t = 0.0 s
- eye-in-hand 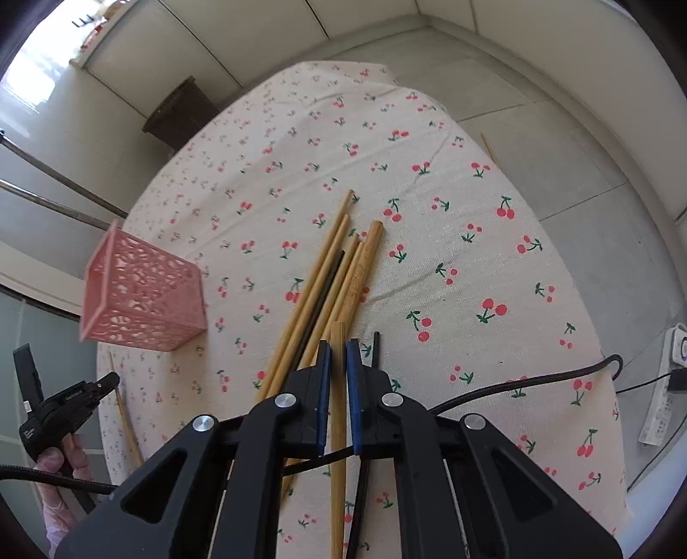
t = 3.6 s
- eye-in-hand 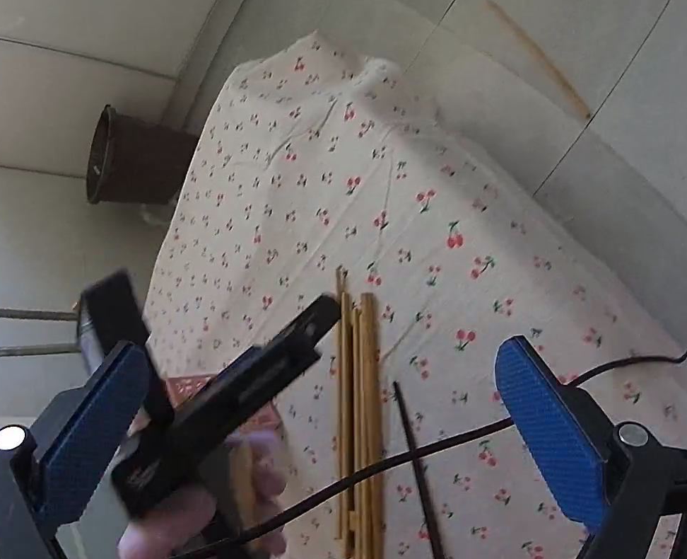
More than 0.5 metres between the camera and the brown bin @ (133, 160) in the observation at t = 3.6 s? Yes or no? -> yes
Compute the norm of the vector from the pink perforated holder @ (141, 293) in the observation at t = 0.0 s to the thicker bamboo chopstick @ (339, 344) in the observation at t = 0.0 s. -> 0.156 metres
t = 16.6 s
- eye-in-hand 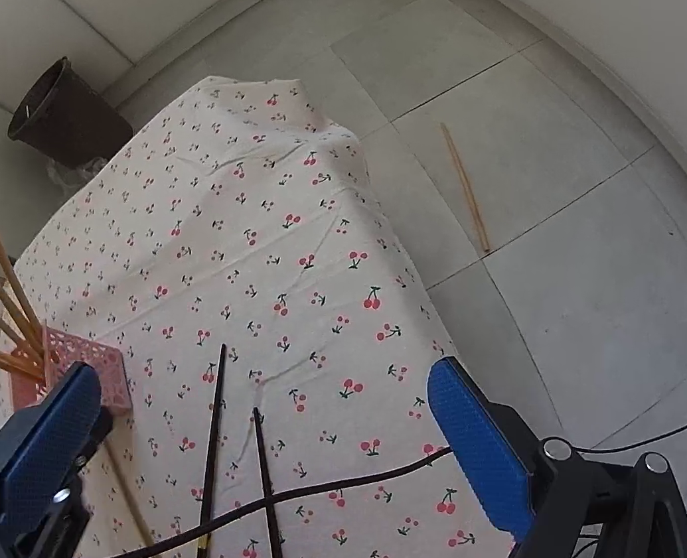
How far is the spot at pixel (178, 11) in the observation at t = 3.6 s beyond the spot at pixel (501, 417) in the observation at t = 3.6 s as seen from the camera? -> 0.681 metres
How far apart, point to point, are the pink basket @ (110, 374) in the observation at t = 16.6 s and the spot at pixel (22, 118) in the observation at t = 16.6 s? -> 0.940 metres
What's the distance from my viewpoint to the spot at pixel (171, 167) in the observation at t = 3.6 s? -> 1.018 metres
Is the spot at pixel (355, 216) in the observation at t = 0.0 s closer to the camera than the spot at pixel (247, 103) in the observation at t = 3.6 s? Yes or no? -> yes
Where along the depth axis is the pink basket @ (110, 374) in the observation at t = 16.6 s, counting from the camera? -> 0.338 metres
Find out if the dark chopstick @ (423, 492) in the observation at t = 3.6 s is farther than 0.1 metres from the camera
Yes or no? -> yes
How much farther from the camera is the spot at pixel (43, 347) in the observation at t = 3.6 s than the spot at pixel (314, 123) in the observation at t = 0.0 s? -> 0.445 metres
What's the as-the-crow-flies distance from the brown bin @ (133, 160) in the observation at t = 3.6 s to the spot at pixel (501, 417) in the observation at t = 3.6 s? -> 0.984 metres
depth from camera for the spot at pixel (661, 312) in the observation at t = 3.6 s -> 0.376 metres
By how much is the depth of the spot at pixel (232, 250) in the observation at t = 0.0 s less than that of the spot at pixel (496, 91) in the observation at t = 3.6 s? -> 0.297 metres
